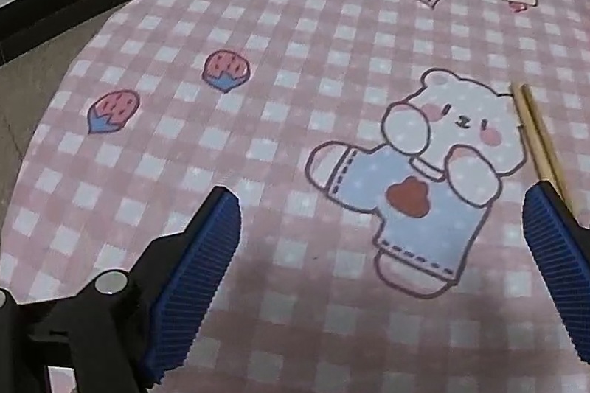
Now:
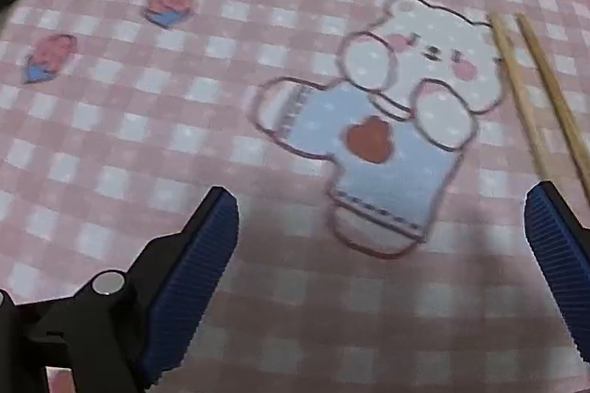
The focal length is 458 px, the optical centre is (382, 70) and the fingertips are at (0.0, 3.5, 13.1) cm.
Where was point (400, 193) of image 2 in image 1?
[435, 243]
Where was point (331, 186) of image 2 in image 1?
[376, 236]
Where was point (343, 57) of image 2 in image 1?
[384, 125]
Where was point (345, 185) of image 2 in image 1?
[388, 235]
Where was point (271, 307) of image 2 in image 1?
[324, 337]
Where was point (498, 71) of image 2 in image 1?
[520, 137]
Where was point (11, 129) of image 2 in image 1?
[77, 173]
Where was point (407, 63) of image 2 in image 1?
[441, 131]
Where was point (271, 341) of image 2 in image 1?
[323, 367]
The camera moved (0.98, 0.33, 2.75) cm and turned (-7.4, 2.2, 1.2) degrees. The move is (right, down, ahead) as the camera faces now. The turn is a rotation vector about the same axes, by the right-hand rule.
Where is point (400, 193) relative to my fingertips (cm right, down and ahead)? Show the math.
In image 1: (435, 243)
Lens distortion: too large to triangulate
Estimated depth ≈ 16.3 cm
Right of the camera = (x - centre x) × depth / focal length = (400 - 382) × 16.3 / 458 = 0.6 cm
Down from the camera = (y - centre y) × depth / focal length = (193 - 70) × 16.3 / 458 = 4.4 cm
Offset = (right, down, depth) - fingertips = (0.6, 4.4, 16.3) - (0.0, 3.5, 13.1) = (0.6, 0.9, 3.2) cm
Is that point where the fingertips would close? no
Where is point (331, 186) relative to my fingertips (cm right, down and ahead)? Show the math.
In image 1: (376, 236)
Lens distortion: small
Corrected for the turn = (376, 236) rotated by (7.4, -2.2, -1.2) degrees = (362, 172)
Shift in x = 362 - 331 = 31 px
Pixels from centre = 362 - 382 = -20 px
Depth = (focal length × move right - pixels from centre × move ahead) / shift = (458 × 0.98 - (-20) × 2.75) / 31 = (448.84 - (-55)) / 31 = 503.84 / 31 = 16.3 cm
Right of the camera = (x - centre x) × depth / focal length = (331 - 382) × 16.3 / 458 = -1.8 cm
Down from the camera = (y - centre y) × depth / focal length = (186 - 70) × 16.3 / 458 = 4.1 cm
Offset = (right, down, depth) - fingertips = (-1.8, 4.1, 16.3) - (0.0, 3.5, 13.1) = (-1.8, 0.6, 3.2) cm
Is that point where the fingertips would close? no
